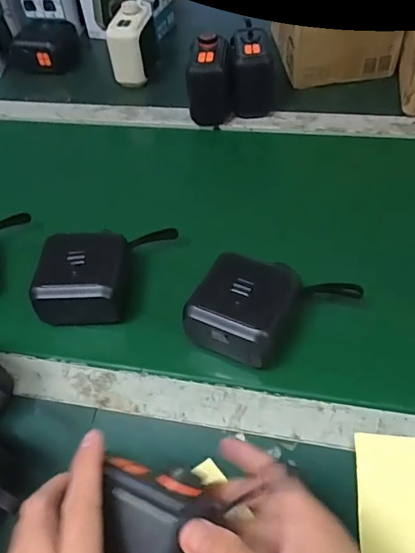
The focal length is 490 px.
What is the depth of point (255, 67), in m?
0.66
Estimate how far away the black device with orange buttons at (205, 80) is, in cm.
68.4
